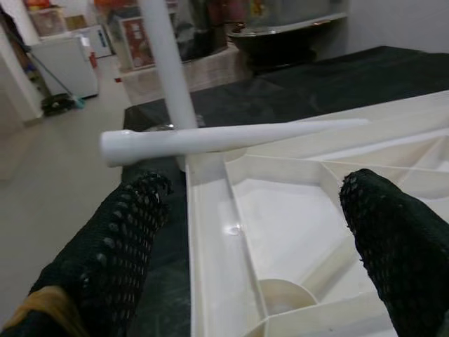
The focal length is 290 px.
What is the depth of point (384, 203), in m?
0.08
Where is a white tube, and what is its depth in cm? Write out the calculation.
Location: (125, 147)
Edges: (102, 150), (334, 128)
Apparent size = √((334 − 102)² + (150 − 128)²) = 233 px
Physical size ≈ 30.8 cm
Distance from the camera = focal length × physical size ÷ apparent size = 290 × 30.8 ÷ 233 = 38.3 cm
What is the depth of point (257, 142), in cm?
39.2
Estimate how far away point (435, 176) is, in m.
0.29
